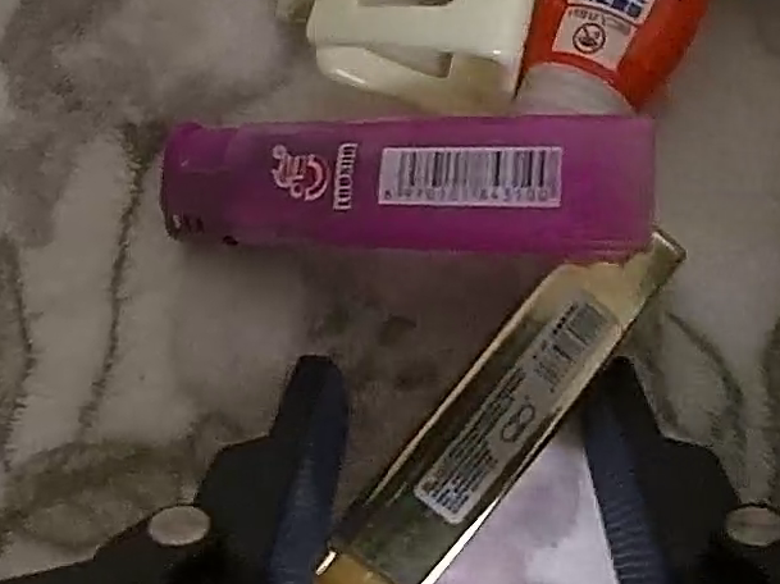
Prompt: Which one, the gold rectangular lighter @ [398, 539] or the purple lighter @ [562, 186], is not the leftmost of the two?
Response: the purple lighter

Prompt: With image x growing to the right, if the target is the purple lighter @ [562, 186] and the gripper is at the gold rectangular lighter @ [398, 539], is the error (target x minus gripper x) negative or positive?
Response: positive

